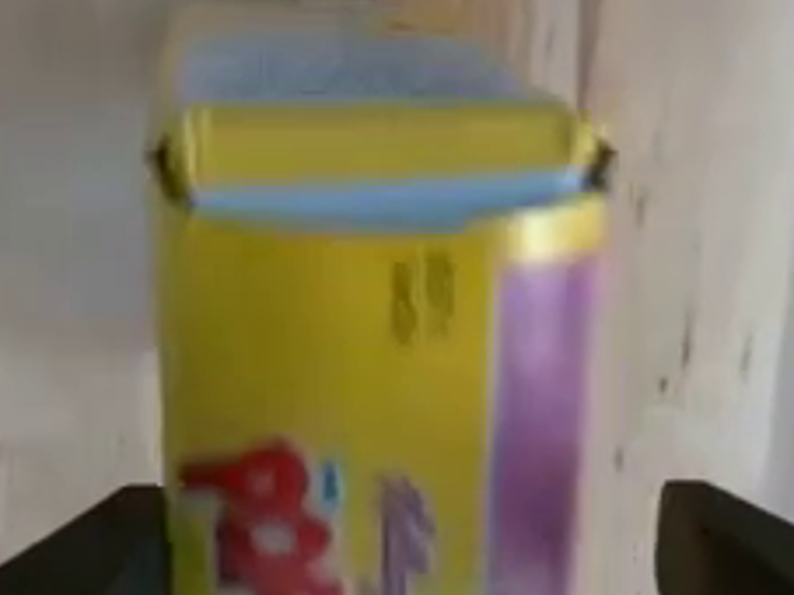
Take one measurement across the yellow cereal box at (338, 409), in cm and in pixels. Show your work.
Actual span ≈ 3.7 cm
Edge pixels: (162, 409), (582, 409)
Span in the image = 582 − 162 = 420 px
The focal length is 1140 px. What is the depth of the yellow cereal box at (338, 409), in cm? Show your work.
Depth = focal length × actual span / span in the image = 1140 × 3.7 / 420 = 10.0 cm
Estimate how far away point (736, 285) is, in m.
0.233
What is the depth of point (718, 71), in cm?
21.6
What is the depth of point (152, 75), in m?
0.209
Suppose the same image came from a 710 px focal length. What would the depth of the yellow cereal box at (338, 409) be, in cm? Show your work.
Depth = focal length × actual span / span in the image = 710 × 3.7 / 420 = 6.3 cm
